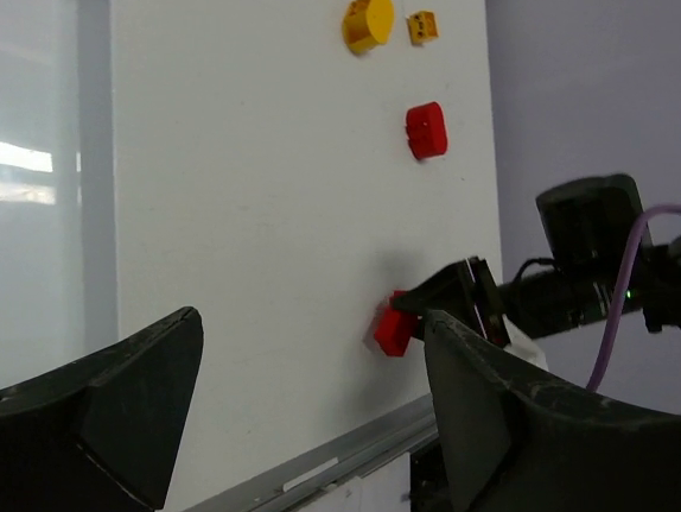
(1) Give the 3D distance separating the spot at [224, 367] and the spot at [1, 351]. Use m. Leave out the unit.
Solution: 0.145
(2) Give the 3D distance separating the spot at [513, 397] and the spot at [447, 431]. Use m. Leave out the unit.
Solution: 0.046
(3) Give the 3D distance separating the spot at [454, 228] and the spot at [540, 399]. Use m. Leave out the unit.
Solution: 0.594
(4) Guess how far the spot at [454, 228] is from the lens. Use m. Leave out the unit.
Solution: 0.653
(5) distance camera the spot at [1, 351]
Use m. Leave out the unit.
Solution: 0.231
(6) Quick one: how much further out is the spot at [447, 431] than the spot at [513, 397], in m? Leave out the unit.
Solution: 0.040
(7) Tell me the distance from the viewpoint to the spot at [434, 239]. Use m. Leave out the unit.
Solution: 0.607
